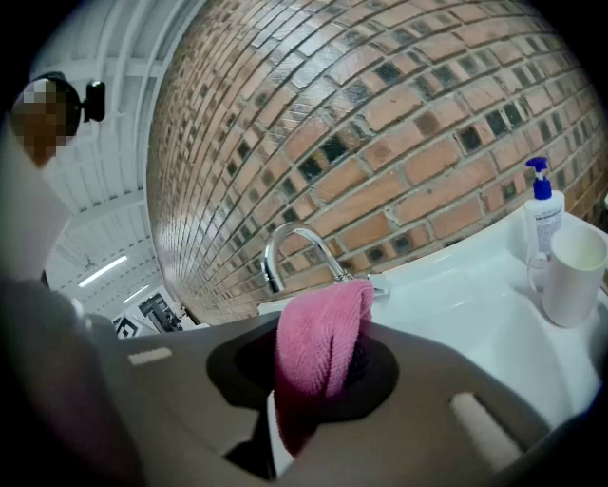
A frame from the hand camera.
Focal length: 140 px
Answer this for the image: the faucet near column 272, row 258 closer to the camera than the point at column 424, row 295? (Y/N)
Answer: Y
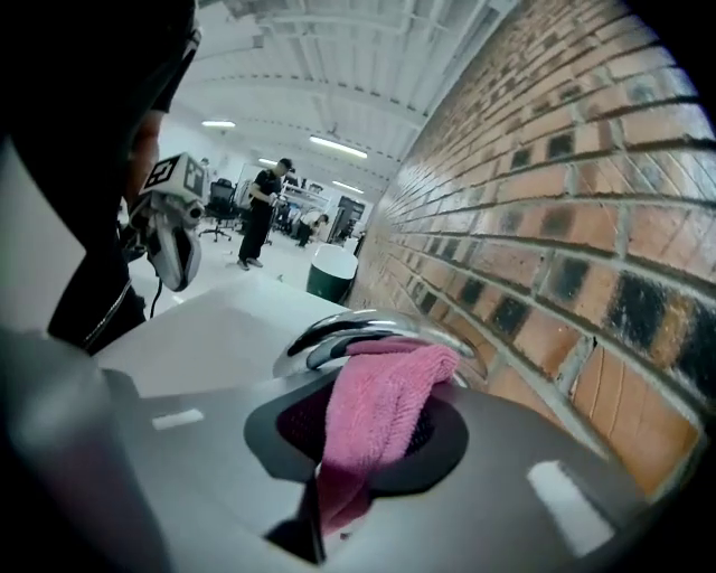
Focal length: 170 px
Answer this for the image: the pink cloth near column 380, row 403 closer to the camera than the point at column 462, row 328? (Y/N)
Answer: Y
